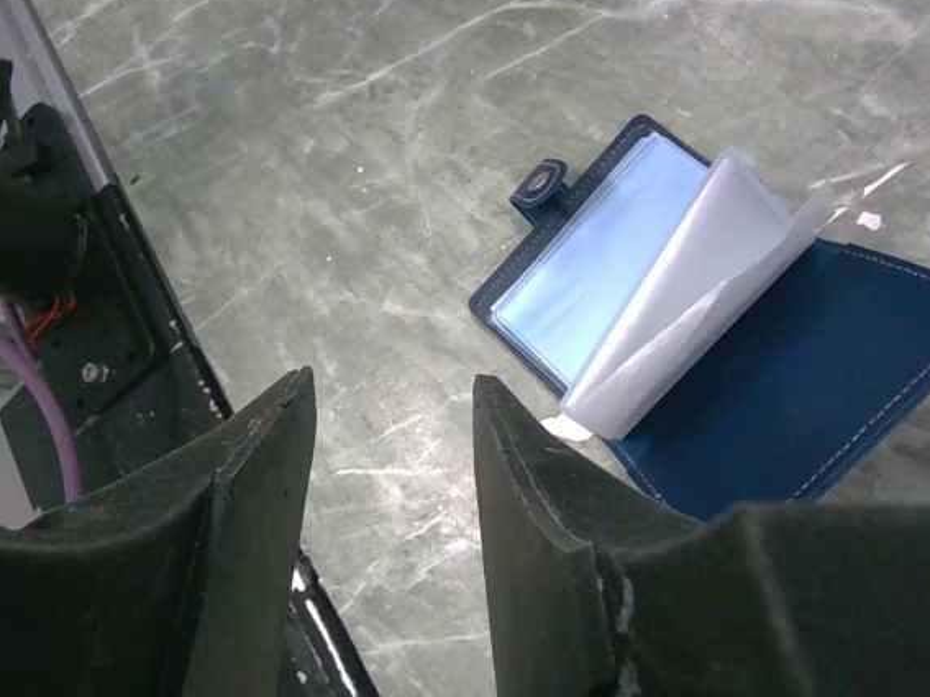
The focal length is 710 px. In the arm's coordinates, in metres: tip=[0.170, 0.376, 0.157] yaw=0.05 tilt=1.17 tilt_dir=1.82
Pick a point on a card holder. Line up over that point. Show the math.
Card holder: pixel (861, 328)
Going straight down, the gripper lands at: (564, 434)
Error right in the image ≈ 0.102 m
Error up in the image ≈ 0.029 m
Image right, in the arm's axes = (cos(yaw), sin(yaw)) = (cos(0.05), sin(0.05)) = (0.999, 0.050)
Image up, in the arm's axes = (-sin(yaw), cos(yaw)) = (-0.050, 0.999)
Move = error right × image right + error up × image up = 0.102 × (0.999, 0.050) + 0.029 × (-0.050, 0.999) = (0.100, 0.034) m
New position = tip + move = (0.170, 0.376) + (0.100, 0.034) = (0.270, 0.410) m
Length of the move = √(0.100² + 0.034²) = 0.106 m
Lined up to begin with (within 0.02 m)? 0.106 ≥ 0.02, so no
